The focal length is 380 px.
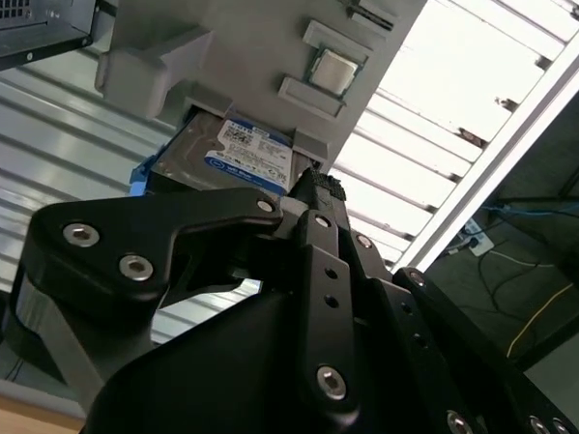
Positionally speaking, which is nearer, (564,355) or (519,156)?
(519,156)

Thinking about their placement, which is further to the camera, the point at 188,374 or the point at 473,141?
the point at 473,141

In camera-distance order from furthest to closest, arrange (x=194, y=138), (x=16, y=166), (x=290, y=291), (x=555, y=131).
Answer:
(x=555, y=131), (x=16, y=166), (x=194, y=138), (x=290, y=291)

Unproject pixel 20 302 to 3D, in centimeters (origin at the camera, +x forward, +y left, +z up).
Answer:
(7.9, 5.5, -1.8)

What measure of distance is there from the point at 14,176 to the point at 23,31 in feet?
0.649

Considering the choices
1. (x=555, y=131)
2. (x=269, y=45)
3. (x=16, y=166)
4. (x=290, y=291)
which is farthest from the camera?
(x=555, y=131)

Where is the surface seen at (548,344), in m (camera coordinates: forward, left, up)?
(1.693, -1.164, -0.573)

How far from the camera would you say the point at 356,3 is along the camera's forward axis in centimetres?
28.0

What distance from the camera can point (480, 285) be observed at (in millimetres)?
1534

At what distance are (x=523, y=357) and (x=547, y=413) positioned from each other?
2.056 meters

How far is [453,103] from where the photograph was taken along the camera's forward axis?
0.338 metres

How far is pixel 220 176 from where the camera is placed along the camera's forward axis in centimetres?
23.8

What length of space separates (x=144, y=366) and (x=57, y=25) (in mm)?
319

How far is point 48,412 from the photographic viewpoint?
903mm

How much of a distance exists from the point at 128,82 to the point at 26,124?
0.240 m

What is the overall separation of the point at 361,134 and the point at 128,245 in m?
0.307

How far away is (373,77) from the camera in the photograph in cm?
32.1

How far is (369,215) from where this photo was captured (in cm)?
40.4

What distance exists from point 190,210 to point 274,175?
17.5 centimetres

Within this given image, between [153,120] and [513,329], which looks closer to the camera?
[153,120]

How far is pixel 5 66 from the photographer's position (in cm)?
23.0

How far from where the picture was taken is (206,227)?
0.097 meters

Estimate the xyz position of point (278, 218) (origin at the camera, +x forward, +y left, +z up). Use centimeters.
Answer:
(11.6, 0.3, -0.1)
